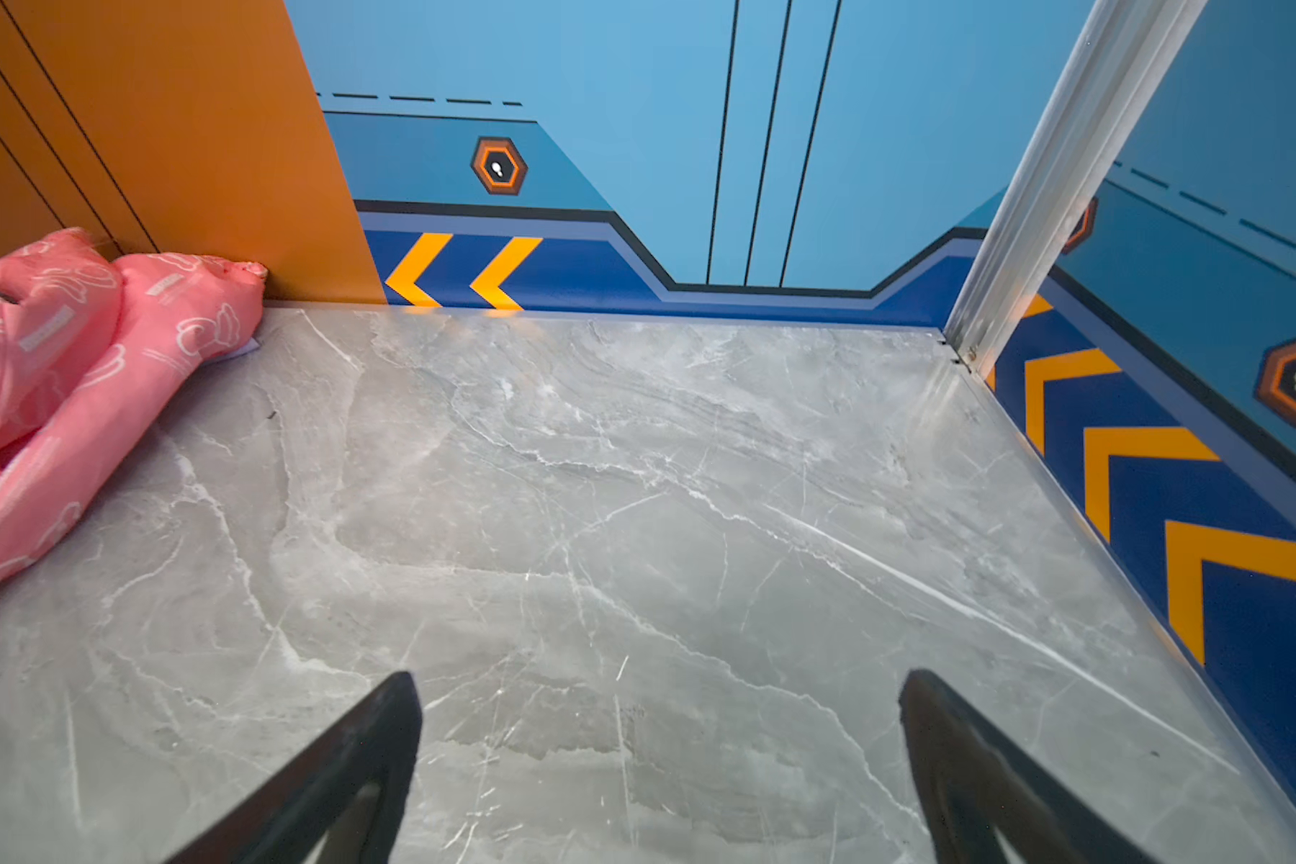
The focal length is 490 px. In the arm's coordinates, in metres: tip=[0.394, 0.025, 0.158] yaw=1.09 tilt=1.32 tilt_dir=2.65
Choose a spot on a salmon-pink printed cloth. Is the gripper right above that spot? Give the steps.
Salmon-pink printed cloth: at (102, 337)
Going straight down, the gripper lands at: (637, 850)
Offset right in the image ≈ -0.347 m
Offset up in the image ≈ 0.228 m
Image right, in the arm's axes = (cos(yaw), sin(yaw)) = (cos(1.09), sin(1.09)) = (0.462, 0.887)
Image up, in the arm's axes = (-sin(yaw), cos(yaw)) = (-0.887, 0.462)
Move = offset right × image right + offset up × image up = -0.347 × (0.462, 0.887) + 0.228 × (-0.887, 0.462) = (-0.363, -0.202) m
New position = tip + move = (0.394, 0.025) + (-0.363, -0.202) = (0.031, -0.177) m
Distance to move = √((-0.363)² + (-0.202)²) = 0.415 m
Lined up (within 0.02 m)? 0.415 ≥ 0.02, so no
